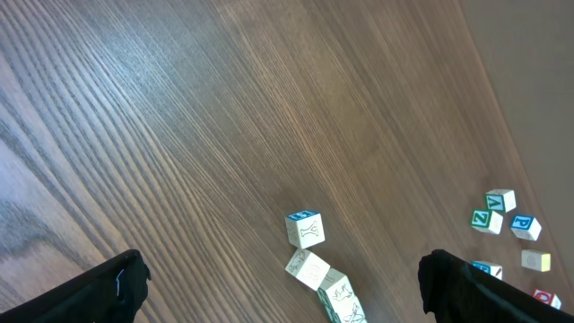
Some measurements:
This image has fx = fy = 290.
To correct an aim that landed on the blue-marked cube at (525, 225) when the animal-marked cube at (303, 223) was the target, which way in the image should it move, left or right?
Left.
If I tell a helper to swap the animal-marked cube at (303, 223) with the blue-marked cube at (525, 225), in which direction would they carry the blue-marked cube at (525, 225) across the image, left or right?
Left.
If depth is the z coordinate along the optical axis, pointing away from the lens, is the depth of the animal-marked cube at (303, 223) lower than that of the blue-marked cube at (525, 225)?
Yes.
